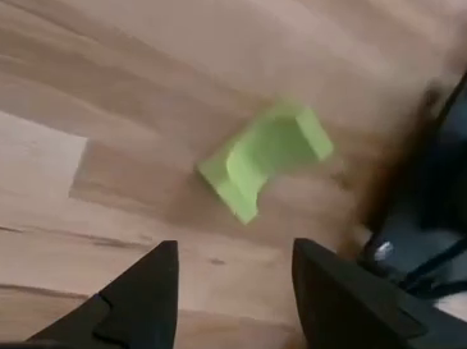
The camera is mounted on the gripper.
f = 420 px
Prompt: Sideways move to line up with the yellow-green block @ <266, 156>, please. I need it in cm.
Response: 2.4cm to the right

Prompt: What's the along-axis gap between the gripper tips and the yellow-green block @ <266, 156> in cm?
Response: 11.6cm

